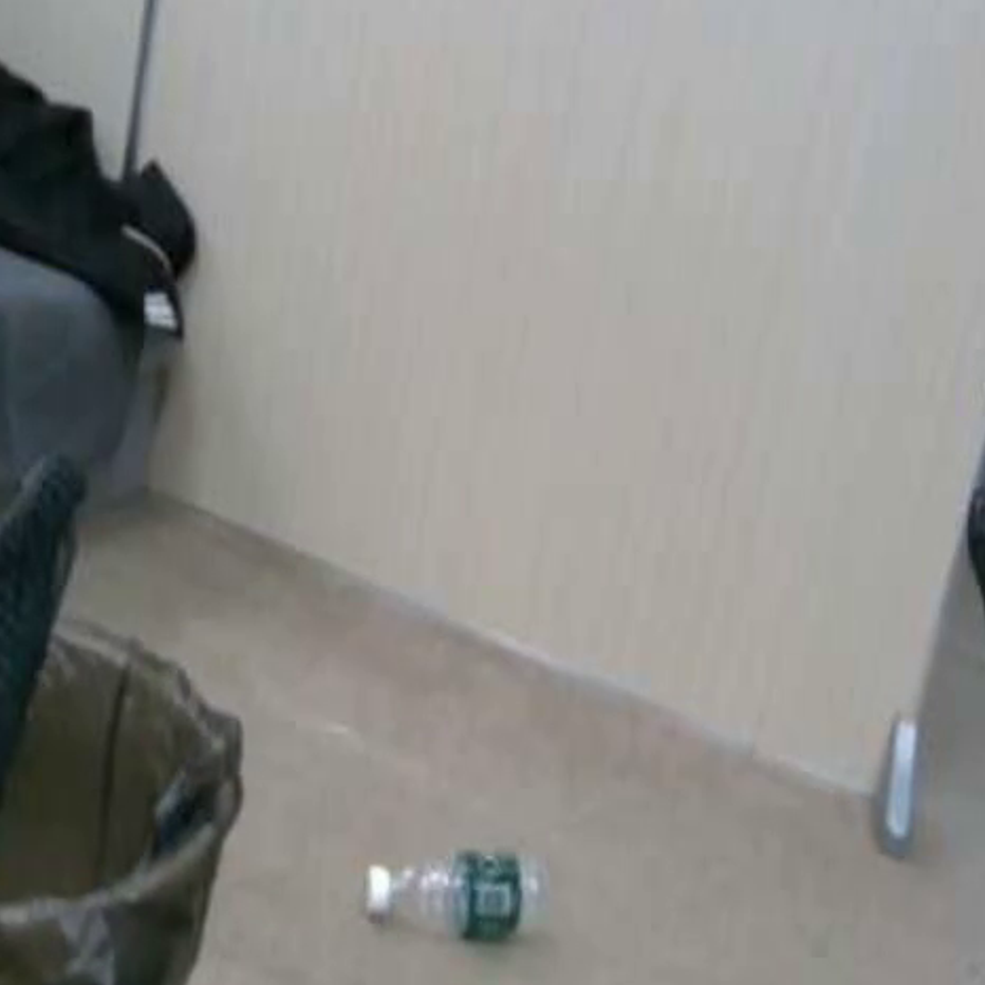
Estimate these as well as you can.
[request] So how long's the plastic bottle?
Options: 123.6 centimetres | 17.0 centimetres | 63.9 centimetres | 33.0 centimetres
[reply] 17.0 centimetres
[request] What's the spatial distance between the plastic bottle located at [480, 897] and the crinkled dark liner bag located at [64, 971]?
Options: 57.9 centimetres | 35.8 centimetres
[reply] 57.9 centimetres
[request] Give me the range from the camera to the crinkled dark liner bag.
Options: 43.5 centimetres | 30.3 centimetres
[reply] 43.5 centimetres
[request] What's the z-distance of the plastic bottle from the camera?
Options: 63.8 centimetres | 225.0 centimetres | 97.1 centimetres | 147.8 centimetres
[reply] 97.1 centimetres
